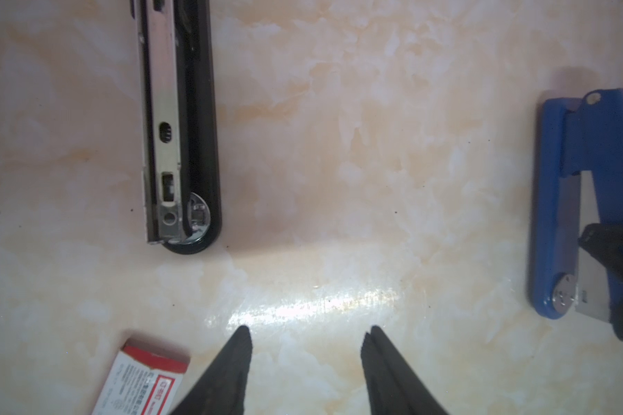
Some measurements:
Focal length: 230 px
Input: Quick check: does the black stapler near <180, 168> need to move right to match the stationary gripper's horizontal position? Reply YES or NO.
Output: YES
Input: Is the red-and-white box near <146, 375> positioned to the right of the end effector? Reply YES or NO.
Output: NO
Input: Find the blue stapler near <578, 129> in the image. Is the black stapler near <180, 168> to the right or left of it?
Output: left
Input: Vertically in the image, from the red-and-white box near <146, 375> to the blue stapler near <578, 129>: up or down?
Output: up
Input: In the image, going from the black stapler near <180, 168> to the red-and-white box near <146, 375>, is the direction up or down?
Output: down
